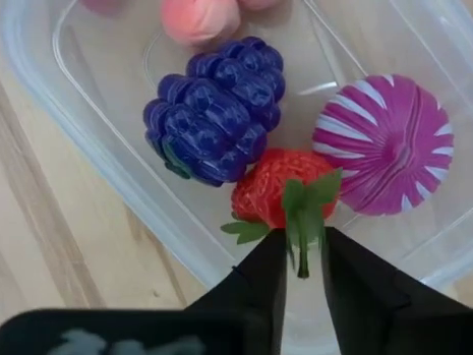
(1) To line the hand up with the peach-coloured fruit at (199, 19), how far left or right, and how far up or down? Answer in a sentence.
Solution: To point right at the peach-coloured fruit at (199, 19), I need to shift 0.038 meters to the left and 0.071 meters up.
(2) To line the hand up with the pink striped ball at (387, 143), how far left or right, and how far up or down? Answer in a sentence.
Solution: To point right at the pink striped ball at (387, 143), I need to shift 0.029 meters to the right and 0.029 meters up.
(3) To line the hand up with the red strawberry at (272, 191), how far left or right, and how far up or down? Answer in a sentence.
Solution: To point right at the red strawberry at (272, 191), I need to shift 0.010 meters to the left and 0.011 meters up.
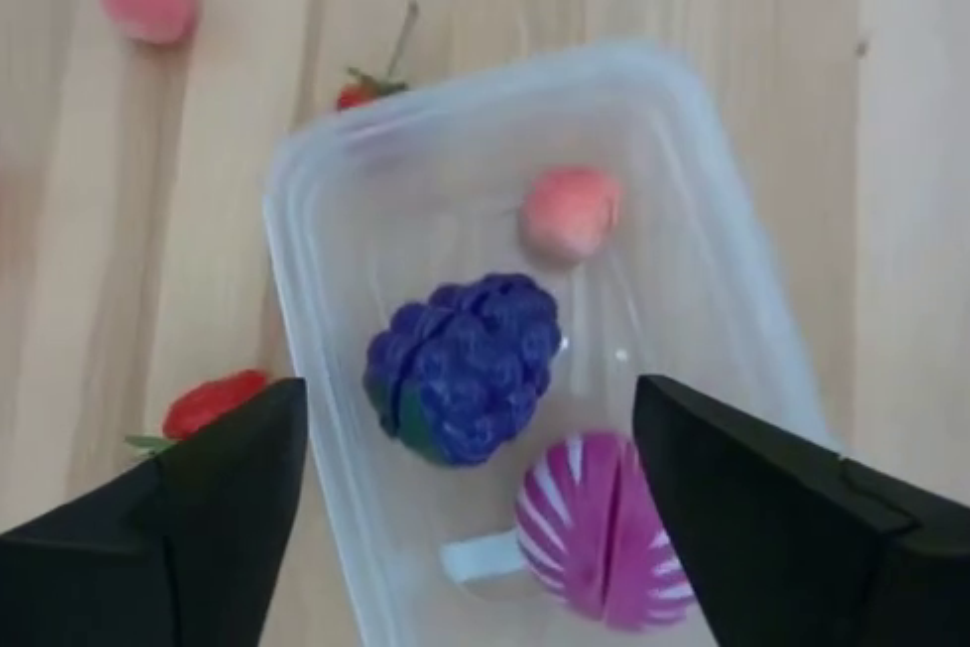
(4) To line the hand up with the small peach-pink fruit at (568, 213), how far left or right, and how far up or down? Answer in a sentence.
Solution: To point right at the small peach-pink fruit at (568, 213), I need to shift 0.037 meters to the right and 0.011 meters up.
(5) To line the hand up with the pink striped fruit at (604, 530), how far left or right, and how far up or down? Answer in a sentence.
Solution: To point right at the pink striped fruit at (604, 530), I need to shift 0.040 meters to the right and 0.060 meters down.
